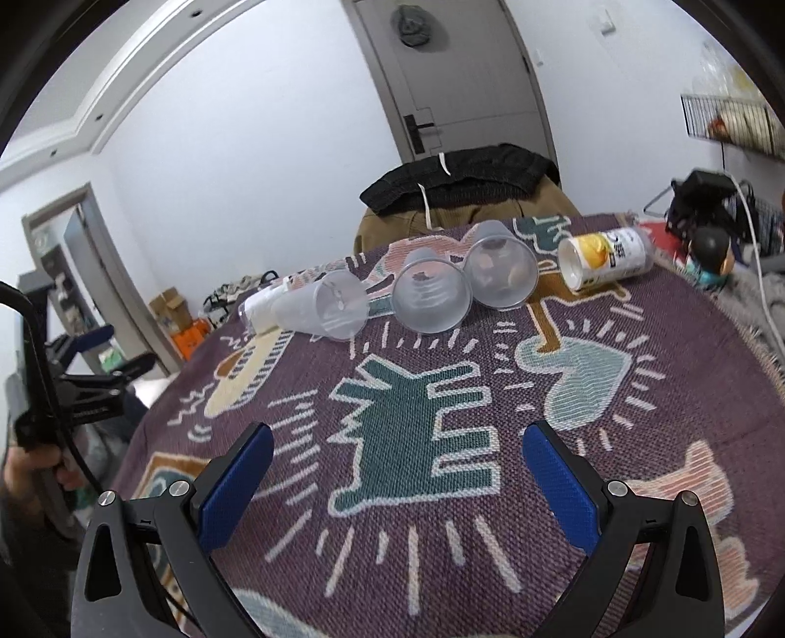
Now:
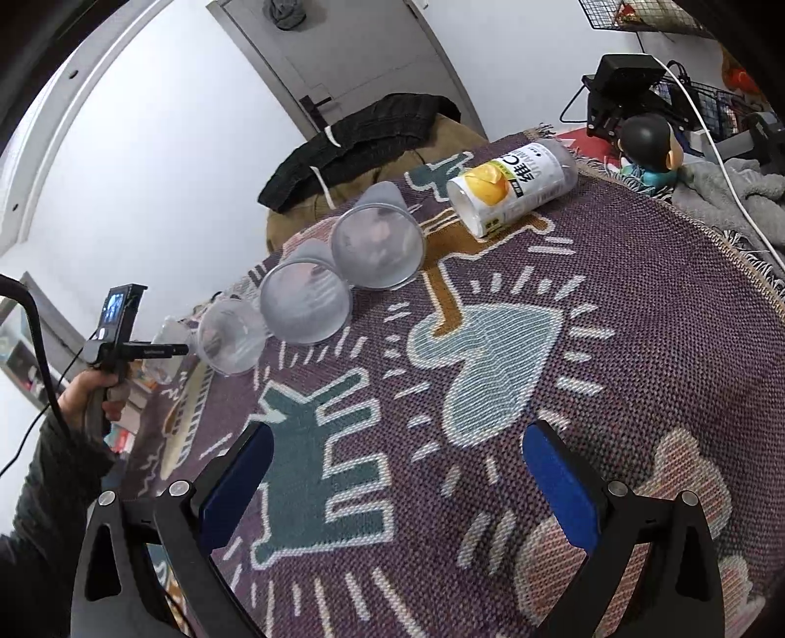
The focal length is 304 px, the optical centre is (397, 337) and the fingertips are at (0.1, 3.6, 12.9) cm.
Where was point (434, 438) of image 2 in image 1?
[537, 421]
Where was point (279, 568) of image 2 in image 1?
[367, 516]
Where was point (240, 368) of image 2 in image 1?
[333, 337]
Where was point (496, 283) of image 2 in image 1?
[586, 326]
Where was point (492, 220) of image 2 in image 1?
[589, 279]
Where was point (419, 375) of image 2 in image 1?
[525, 376]
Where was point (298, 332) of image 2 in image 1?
[419, 321]
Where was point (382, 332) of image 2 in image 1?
[492, 339]
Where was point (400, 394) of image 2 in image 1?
[509, 387]
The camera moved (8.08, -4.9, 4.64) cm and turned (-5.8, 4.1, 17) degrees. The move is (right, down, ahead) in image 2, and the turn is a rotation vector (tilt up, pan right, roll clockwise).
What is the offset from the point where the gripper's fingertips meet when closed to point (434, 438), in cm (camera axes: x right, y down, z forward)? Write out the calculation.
In image 1: (537, 421)
Lens distortion: significant, but it mostly cancels in the depth
Without the rotation = (537, 421) rotated by (5.8, -4.1, -17) degrees = (523, 348)
Shift in y = 348 − 438 = -90 px
Pixels from centre = 348 − 337 = 11 px
Depth = (focal length × move down − pixels from centre × move ahead) / shift = (304 × (-4.9) − 11 × 4.64) / (-90) = (-1489.6 − 51.04) / (-90) = -1540.64 / (-90) = 17.1 cm
Right of the camera ≈ 2.2 cm
Down from the camera ≈ 5.9 cm
Offset = (right, down, depth) − fingertips = (2.2, 5.9, 17.1) − (0.1, 3.6, 12.9) = (2.1, 2.3, 4.2) cm
Would the fingertips close on that exact spot? no
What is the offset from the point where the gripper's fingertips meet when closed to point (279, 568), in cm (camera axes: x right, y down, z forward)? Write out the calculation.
In image 1: (367, 516)
Lens distortion: too large to triangulate
Depth ≈ 15.2 cm
Right of the camera ≈ -8.1 cm
Down from the camera ≈ 15.9 cm
Offset = (right, down, depth) − fingertips = (-8.1, 15.9, 15.2) − (0.1, 3.6, 12.9) = (-8.2, 12.3, 2.3) cm
Would the fingertips close on that exact spot? no
